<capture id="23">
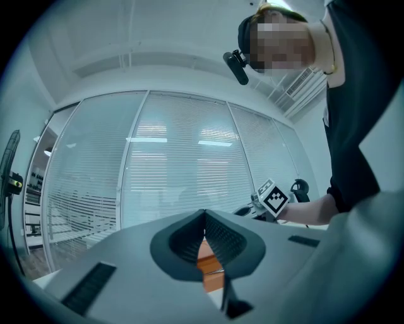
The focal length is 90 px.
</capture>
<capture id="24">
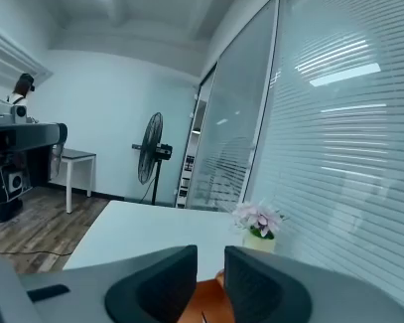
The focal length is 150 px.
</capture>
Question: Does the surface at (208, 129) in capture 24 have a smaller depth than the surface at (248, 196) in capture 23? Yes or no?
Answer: No.

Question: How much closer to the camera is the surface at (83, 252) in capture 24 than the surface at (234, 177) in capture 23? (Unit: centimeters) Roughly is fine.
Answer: 52 centimetres.

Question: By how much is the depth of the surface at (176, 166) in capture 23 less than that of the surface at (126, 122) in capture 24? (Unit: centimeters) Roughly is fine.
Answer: 155 centimetres.

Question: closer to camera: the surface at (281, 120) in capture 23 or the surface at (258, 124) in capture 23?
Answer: The surface at (258, 124) in capture 23.

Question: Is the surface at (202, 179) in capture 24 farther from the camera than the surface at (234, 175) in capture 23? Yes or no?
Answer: Yes.

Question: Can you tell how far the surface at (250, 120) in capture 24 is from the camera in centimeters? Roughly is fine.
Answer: Roughly 81 centimetres.

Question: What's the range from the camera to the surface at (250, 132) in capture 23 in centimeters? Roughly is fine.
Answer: Roughly 109 centimetres.

